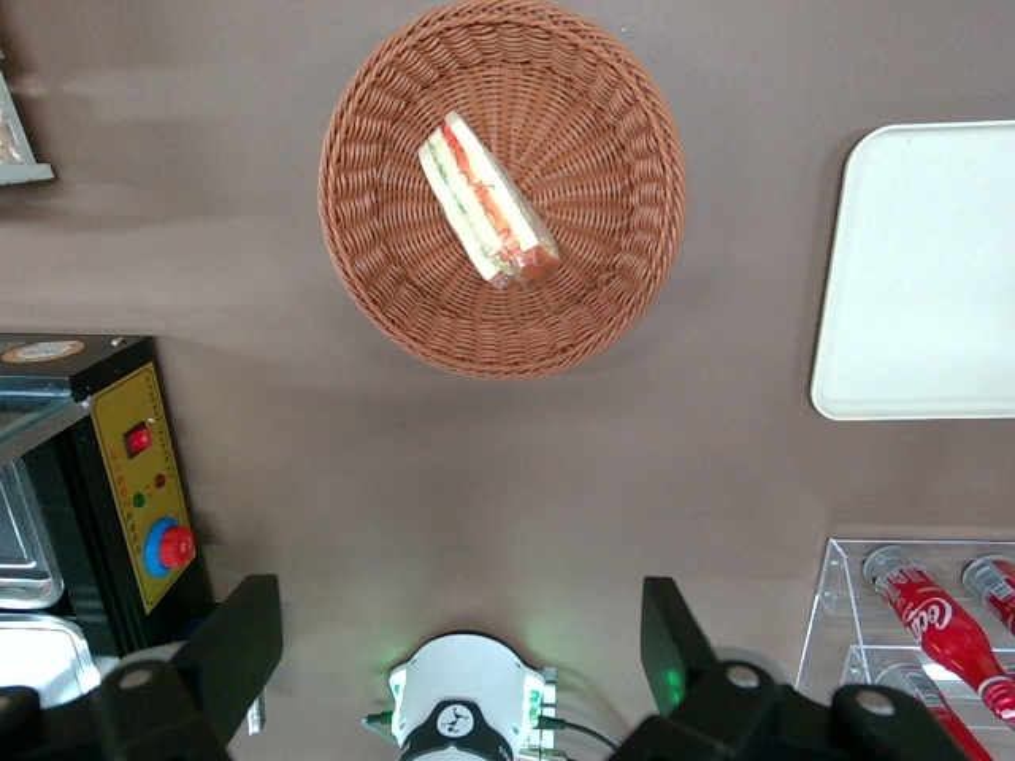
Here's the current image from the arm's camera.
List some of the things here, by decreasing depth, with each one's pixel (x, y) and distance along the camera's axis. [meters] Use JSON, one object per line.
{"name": "clear acrylic bottle rack", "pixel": [854, 634], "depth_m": 0.705}
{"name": "metal tray", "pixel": [48, 655], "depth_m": 0.627}
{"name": "white tray", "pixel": [919, 319], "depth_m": 0.563}
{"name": "red soda bottle", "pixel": [939, 625], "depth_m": 0.553}
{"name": "brown wicker basket", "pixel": [586, 133], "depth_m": 0.506}
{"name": "wrapped sandwich", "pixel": [503, 238], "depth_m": 0.435}

